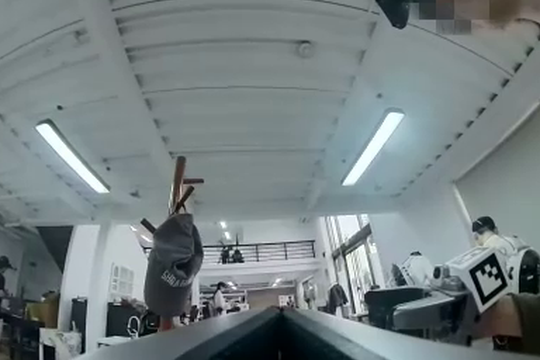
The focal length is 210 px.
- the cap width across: 0.118 m
